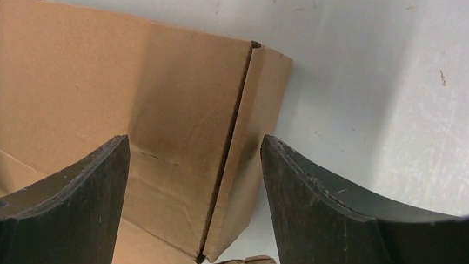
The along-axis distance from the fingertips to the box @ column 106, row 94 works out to 2.8 centimeters.
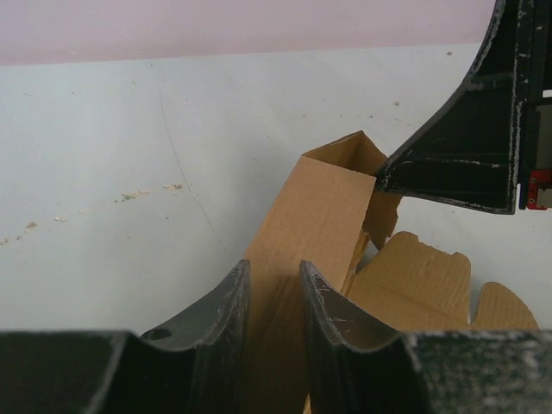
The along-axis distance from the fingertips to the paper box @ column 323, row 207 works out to 3.8 centimeters.
